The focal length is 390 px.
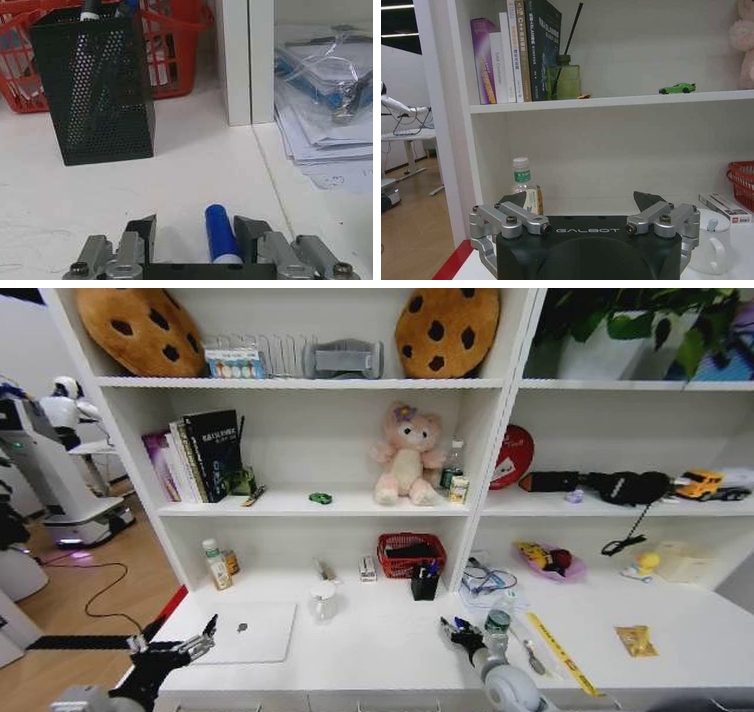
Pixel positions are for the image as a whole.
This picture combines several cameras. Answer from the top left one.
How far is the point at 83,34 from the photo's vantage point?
0.867 feet

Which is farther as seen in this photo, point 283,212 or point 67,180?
point 67,180

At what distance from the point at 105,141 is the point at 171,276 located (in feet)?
0.620

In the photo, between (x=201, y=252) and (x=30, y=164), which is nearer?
(x=201, y=252)

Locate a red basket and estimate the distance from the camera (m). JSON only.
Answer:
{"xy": [161, 0], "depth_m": 0.350}

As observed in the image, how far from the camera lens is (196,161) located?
0.299 meters

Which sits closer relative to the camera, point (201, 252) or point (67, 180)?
point (201, 252)

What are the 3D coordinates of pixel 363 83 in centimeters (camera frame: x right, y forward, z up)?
(13.7, 30.8, 4.4)

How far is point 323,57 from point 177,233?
0.187m

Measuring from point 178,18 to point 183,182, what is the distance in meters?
0.164

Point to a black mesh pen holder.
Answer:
(92, 81)

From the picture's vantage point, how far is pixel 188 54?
388mm

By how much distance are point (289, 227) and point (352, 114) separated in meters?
0.120

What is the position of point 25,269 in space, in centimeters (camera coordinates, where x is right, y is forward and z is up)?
(-9.0, 21.8, -7.2)

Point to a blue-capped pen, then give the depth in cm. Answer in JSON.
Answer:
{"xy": [220, 235], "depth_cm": 19.3}

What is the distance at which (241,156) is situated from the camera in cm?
30.0

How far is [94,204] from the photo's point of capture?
0.867ft

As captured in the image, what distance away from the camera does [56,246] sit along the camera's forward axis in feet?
0.762

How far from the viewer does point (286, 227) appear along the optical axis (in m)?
0.228

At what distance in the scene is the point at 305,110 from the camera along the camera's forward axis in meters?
0.316
